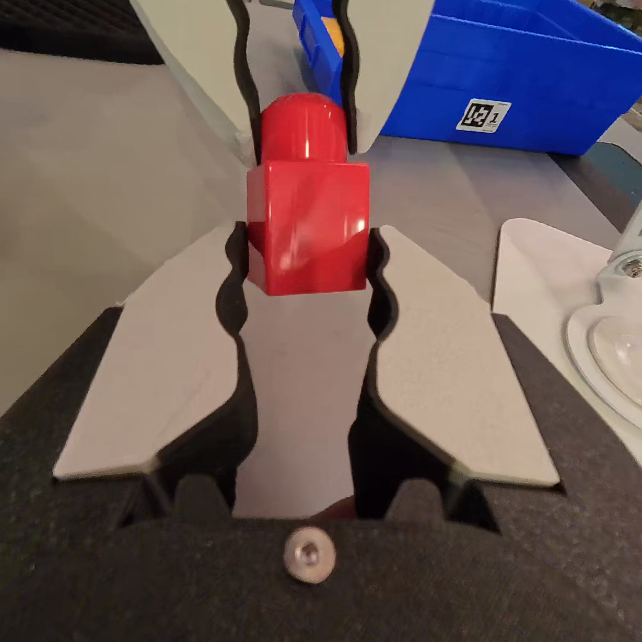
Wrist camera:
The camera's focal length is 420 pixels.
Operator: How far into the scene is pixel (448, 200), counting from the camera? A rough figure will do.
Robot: The depth is 32 cm.
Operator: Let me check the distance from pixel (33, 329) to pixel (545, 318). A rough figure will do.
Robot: My estimate is 27 cm.
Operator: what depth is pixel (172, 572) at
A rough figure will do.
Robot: 5 cm.
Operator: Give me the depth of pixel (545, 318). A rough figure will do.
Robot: Depth: 26 cm.
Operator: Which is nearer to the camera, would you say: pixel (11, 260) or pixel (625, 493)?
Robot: Pixel (625, 493) is closer.
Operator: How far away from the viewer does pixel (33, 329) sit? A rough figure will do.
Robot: 19 cm from the camera.
